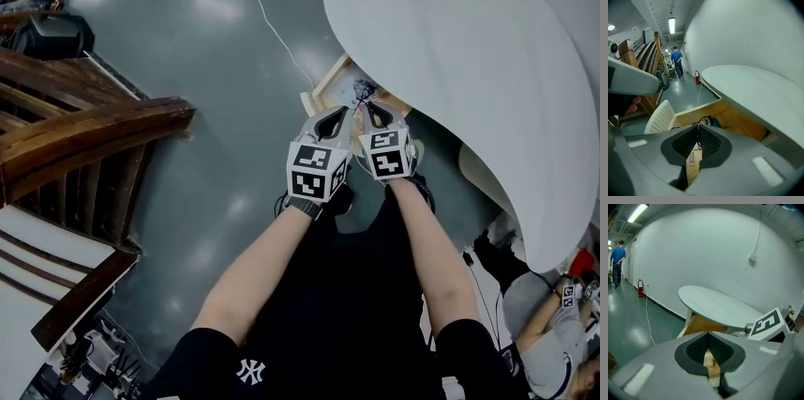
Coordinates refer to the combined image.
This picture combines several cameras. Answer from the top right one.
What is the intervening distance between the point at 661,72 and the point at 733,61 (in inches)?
78.28

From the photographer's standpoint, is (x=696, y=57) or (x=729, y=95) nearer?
(x=729, y=95)

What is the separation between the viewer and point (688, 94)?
1457 mm

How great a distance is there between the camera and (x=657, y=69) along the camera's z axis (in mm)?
1474

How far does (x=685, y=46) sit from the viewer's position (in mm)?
2185

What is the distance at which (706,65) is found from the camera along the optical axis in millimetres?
1198

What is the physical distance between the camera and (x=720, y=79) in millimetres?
131

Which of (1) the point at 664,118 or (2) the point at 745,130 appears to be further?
(2) the point at 745,130

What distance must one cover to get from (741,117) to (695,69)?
2.145 meters

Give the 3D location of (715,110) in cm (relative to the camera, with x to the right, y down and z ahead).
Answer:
(4.6, 5.9, 28.0)

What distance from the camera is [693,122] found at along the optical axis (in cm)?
25.3

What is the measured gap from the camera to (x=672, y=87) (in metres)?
1.904

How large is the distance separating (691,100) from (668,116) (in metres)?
1.110

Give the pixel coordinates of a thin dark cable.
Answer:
[701,121]

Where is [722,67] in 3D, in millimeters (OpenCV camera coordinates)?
(82, -150, 269)

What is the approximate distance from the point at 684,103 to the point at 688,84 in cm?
97.3

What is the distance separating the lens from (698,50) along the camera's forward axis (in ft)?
4.210

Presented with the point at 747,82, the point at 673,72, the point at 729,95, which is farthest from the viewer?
the point at 673,72
